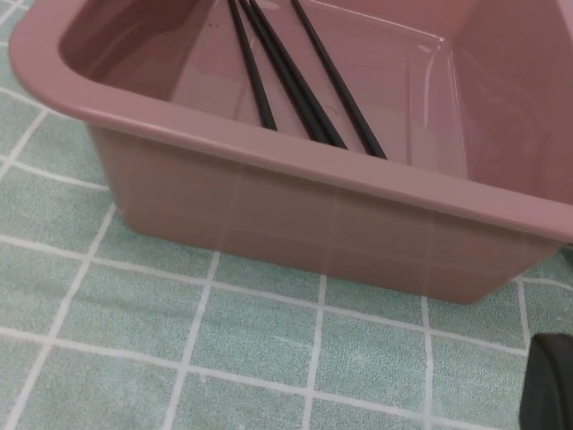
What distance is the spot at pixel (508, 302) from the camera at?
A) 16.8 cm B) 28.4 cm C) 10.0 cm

B) 28.4 cm

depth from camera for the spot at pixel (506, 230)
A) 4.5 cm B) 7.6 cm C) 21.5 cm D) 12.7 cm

C) 21.5 cm

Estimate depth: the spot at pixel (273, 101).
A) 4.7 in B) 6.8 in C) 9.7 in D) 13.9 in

D) 13.9 in

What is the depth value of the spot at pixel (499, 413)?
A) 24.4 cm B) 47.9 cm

A) 24.4 cm

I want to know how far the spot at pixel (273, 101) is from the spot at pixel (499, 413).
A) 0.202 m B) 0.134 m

A) 0.202 m

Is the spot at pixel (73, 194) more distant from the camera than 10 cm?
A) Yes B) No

A) Yes

